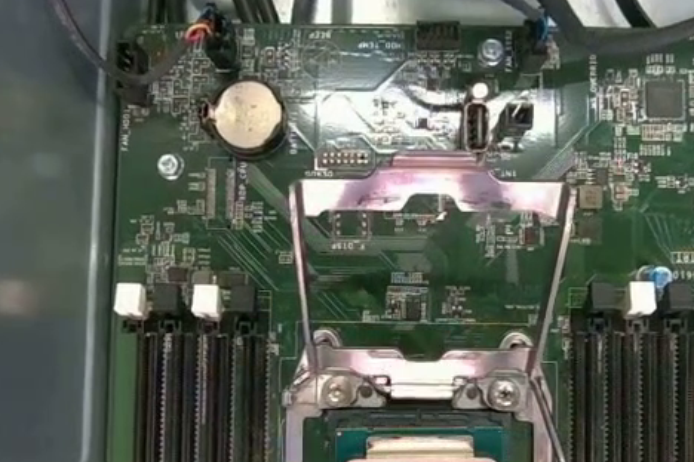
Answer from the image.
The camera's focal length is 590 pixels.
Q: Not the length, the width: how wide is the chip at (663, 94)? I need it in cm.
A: A gripper closing on the chip at (663, 94) needs an opening of about 1.2 centimetres.
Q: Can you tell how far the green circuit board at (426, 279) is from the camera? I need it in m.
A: The camera sees the green circuit board at (426, 279) at a depth of 0.171 metres.
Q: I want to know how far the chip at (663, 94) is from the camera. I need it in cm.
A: Measured from the camera, the chip at (663, 94) is 17.4 centimetres away.
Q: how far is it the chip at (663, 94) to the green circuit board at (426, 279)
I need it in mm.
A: In the real scene, the chip at (663, 94) and the green circuit board at (426, 279) are separated by 90 millimetres, point to point.
